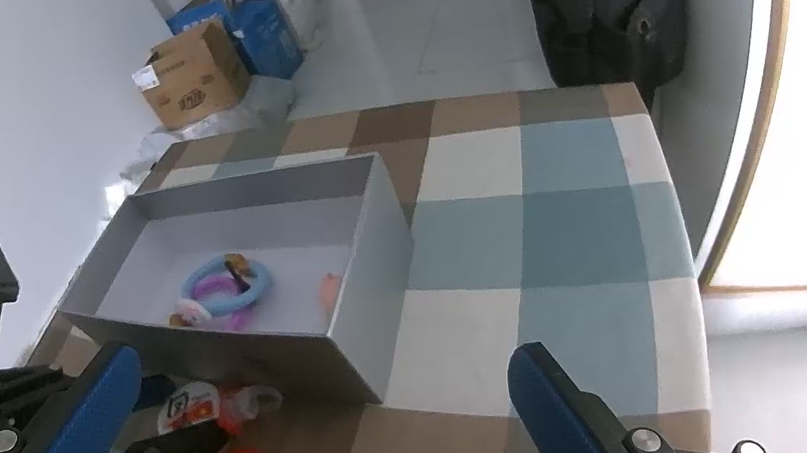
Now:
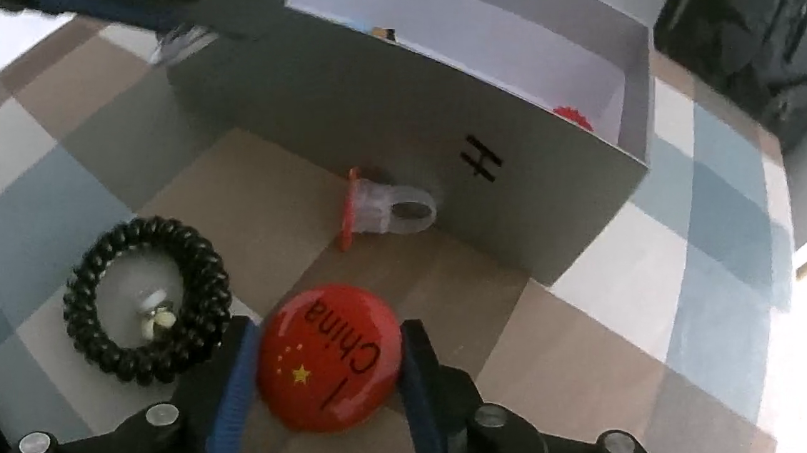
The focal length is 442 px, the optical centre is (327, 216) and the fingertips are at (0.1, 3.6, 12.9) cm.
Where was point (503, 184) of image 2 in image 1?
[286, 371]
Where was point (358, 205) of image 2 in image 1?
[229, 409]
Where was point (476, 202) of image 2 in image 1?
[293, 381]
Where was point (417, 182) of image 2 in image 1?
[257, 380]
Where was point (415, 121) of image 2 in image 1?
[220, 357]
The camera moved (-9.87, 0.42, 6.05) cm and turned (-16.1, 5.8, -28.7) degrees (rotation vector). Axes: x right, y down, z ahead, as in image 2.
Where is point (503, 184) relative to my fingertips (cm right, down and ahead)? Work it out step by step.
Match in image 1: (286, 371)
Lens distortion: small
Without the rotation = (286, 371) rotated by (16.1, -5.8, 28.7) degrees = (207, 200)
Parallax in x = 207 − 503 = -296 px
Pixels from centre = 207 − 327 = -120 px
Depth = (focal length × move right − pixels from centre × move ahead) ÷ parallax = (442 × (-9.87) − (-120) × 6.05) ÷ (-296) = (-4362.54 − (-726)) ÷ (-296) = -3636.54 ÷ (-296) = 12.3 cm
Right of the camera ≈ 5.2 cm
Down from the camera ≈ -1.0 cm
From the fingertips = (right, down, depth) − fingertips = (5.2, -1.0, 12.3) − (0.1, 3.6, 12.9) = (5.1, -4.6, -0.6) cm
Between the fingers? no
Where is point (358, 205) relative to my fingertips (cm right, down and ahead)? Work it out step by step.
Match in image 1: (229, 409)
Lens distortion: too large to triangulate
Estimated depth ≈ 13.6 cm
Right of the camera = (x − centre x) × depth ÷ focal length = (358 − 327) × 13.6 ÷ 442 = 1.0 cm
Down from the camera = (y − centre y) × depth ÷ focal length = (205 − 216) × 13.6 ÷ 442 = -0.3 cm
From the fingertips = (right, down, depth) − fingertips = (1.0, -0.3, 13.6) − (0.1, 3.6, 12.9) = (0.9, -3.9, 0.7) cm
Between the fingers? no
